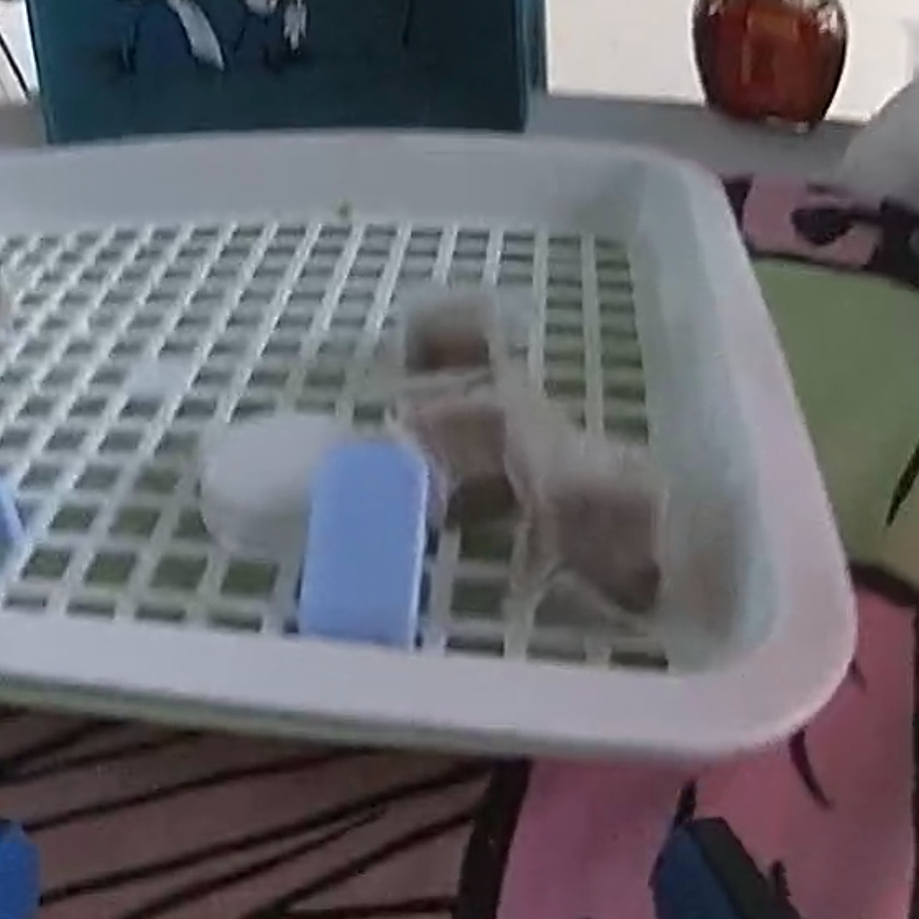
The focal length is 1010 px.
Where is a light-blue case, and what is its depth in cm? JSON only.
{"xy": [360, 536], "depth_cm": 17.7}
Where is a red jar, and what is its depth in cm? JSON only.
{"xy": [771, 27], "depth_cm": 42.0}
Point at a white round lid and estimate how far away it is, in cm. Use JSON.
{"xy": [262, 471], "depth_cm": 21.7}
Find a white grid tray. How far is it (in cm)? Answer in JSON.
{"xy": [788, 635], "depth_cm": 15.5}
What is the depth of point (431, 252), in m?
0.32
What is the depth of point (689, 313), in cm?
25.9
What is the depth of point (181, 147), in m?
0.35
